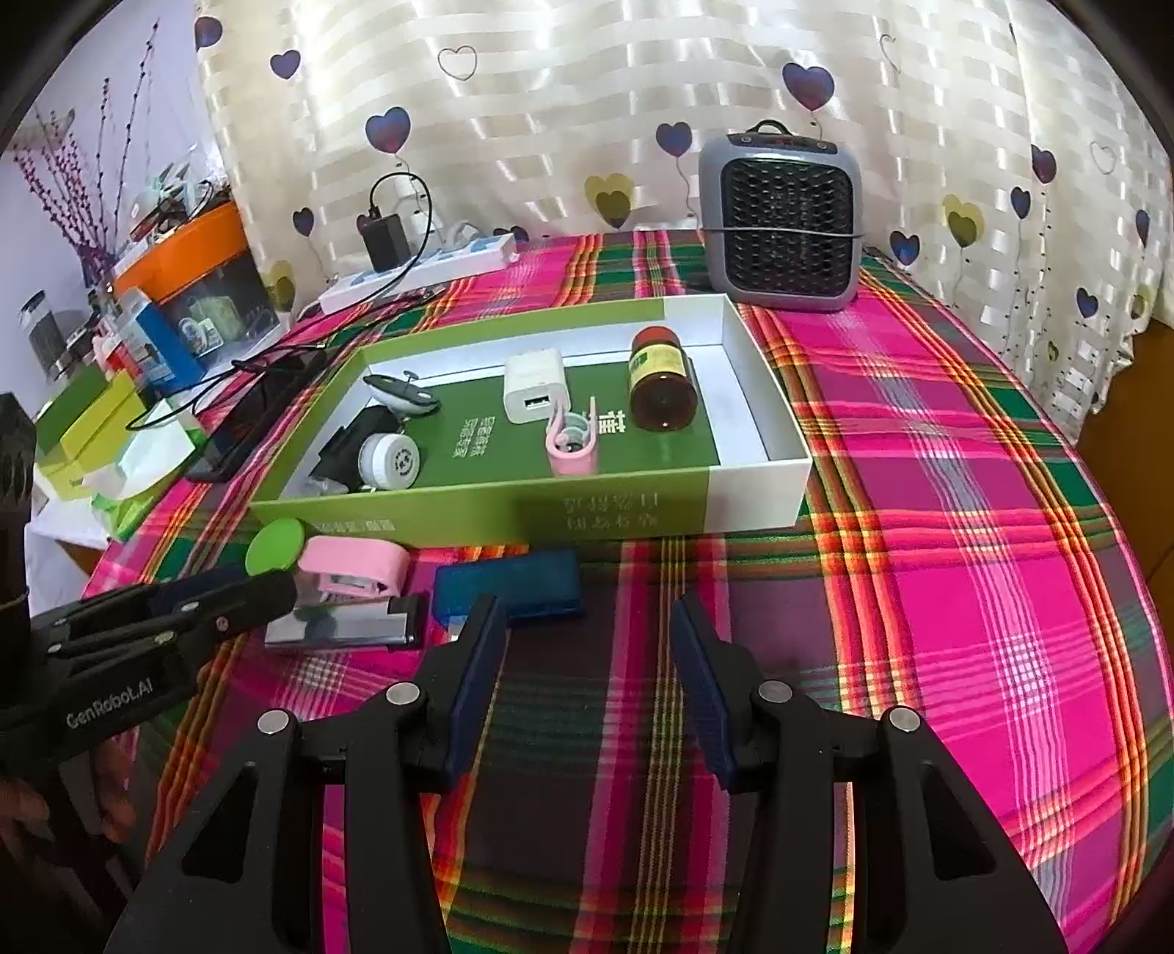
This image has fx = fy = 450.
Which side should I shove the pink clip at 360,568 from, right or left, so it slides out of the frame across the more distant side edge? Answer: Left
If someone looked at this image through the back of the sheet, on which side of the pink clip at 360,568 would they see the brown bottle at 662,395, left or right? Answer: Left
